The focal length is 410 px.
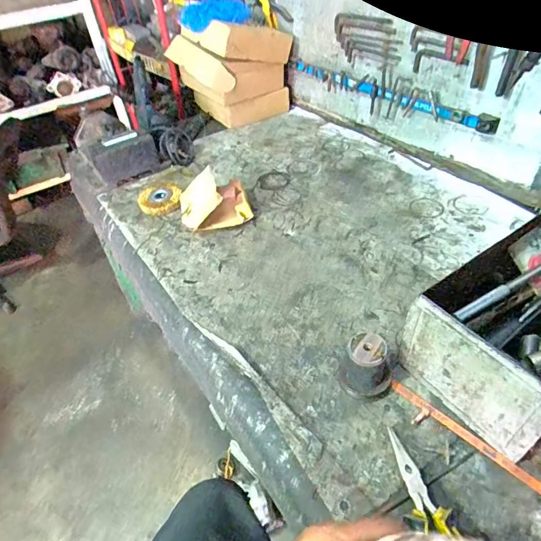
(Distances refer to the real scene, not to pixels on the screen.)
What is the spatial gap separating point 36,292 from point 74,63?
105.8 cm

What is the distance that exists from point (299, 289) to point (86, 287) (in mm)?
1311

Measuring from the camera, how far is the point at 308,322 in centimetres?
67.7

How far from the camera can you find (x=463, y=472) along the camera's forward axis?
49.6 cm

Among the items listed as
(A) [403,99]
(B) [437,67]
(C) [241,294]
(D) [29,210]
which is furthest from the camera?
(D) [29,210]

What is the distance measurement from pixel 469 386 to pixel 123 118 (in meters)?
1.970

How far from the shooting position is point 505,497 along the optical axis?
47.4 cm

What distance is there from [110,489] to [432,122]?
1202 millimetres

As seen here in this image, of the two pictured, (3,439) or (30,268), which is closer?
(3,439)

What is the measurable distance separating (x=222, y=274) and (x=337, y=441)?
369mm

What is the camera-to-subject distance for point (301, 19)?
1.129 meters

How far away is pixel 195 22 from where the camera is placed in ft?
3.737

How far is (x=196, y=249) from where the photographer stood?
2.753ft

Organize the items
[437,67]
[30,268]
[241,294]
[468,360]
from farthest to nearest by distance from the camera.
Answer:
[30,268]
[437,67]
[241,294]
[468,360]

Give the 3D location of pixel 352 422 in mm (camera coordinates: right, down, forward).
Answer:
(111, 205, 551)

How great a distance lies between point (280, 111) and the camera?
4.181 feet

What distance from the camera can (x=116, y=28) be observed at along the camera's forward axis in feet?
5.532

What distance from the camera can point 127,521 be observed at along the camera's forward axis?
998mm

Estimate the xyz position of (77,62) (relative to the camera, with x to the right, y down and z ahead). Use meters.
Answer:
(-0.886, -0.955, 1.874)

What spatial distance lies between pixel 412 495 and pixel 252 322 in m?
0.336

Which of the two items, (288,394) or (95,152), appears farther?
(95,152)

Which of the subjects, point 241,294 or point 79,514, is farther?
point 79,514

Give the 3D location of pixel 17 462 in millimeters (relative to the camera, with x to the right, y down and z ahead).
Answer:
(-708, 537, 1145)
